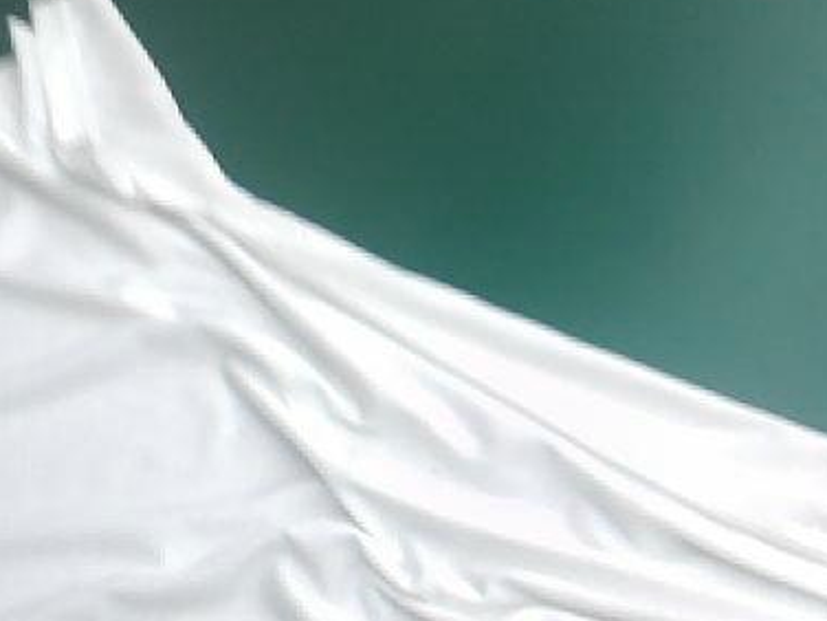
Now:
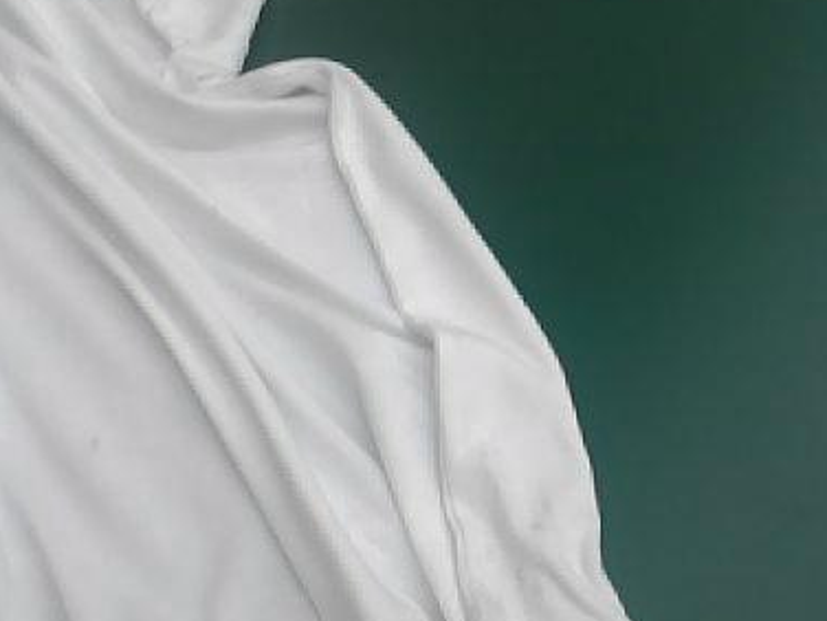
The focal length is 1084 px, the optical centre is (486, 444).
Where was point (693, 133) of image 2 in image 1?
[478, 191]
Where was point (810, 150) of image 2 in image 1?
[577, 189]
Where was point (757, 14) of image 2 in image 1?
[517, 85]
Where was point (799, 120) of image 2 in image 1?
[564, 165]
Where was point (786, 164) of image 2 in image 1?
[559, 203]
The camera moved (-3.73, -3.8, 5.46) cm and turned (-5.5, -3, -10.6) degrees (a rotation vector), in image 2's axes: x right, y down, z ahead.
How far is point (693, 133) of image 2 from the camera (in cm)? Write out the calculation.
Match in image 1: (478, 191)
Lens distortion: small
Corrected for the turn = (478, 191) rotated by (5.5, 3, 10.6) degrees = (593, 87)
Disparity in x = 593 − 693 = -100 px
Pixels from centre = 593 − 486 = 107 px
Depth = (focal length × move right − pixels from centre × move ahead) ÷ disparity = (1084 × (-3.73) − 107 × 5.46) ÷ (-100) = (-4043.32 − 584.22) ÷ (-100) = -4627.54 ÷ (-100) = 46.3 cm
